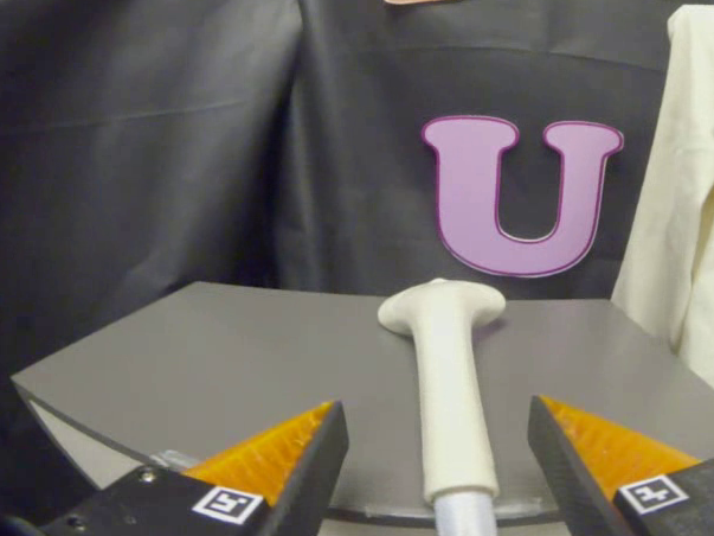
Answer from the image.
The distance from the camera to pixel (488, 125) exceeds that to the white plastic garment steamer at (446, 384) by 33.2 centimetres.
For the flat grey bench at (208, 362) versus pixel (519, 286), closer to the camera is the flat grey bench at (208, 362).
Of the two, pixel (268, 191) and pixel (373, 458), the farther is pixel (268, 191).
